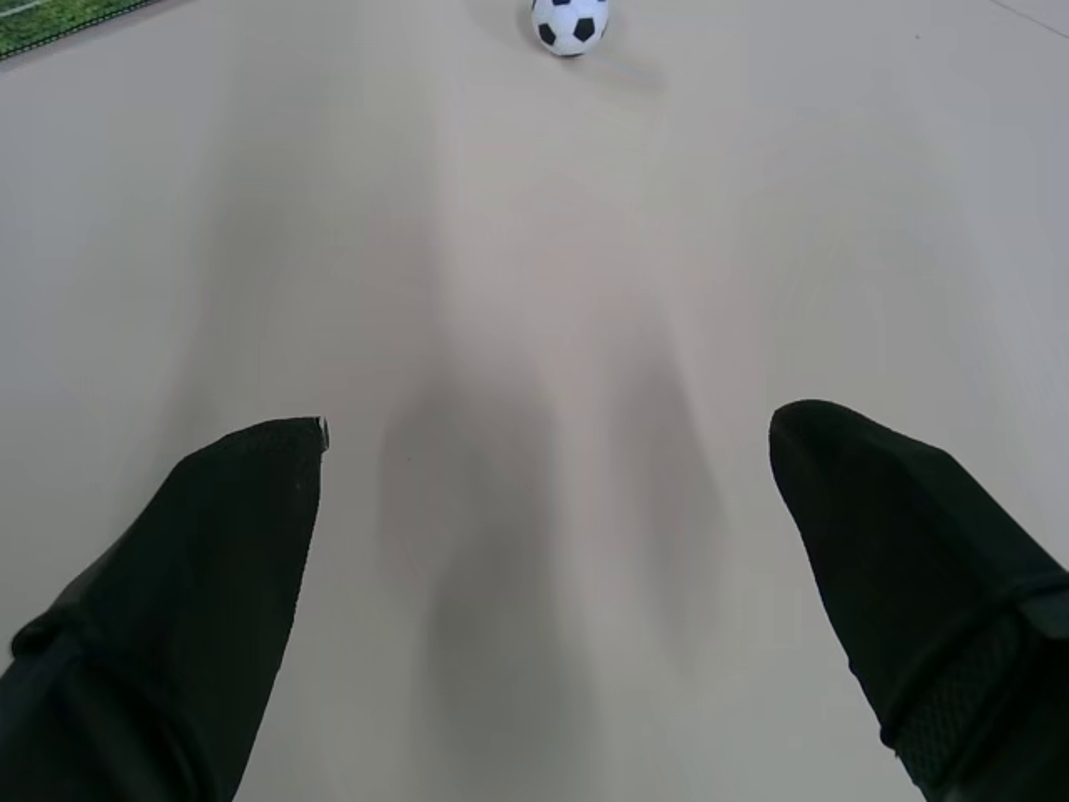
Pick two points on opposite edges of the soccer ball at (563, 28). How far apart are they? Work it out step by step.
Physical span: about 2.0 cm
Edge pixels: (535, 28), (605, 28)
Span in pixels = 605 - 535 = 70 px
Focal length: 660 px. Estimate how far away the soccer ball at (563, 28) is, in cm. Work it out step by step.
Depth = focal length * physical span / span in pixels = 660 * 2.0 / 70 = 18.9 cm
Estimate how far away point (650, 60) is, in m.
0.19
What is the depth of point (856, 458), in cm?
7.8
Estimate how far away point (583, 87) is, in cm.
18.4
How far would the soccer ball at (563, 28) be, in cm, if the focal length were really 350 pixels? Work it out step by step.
Depth = focal length * physical span / span in pixels = 350 * 2.0 / 70 = 10.0 cm
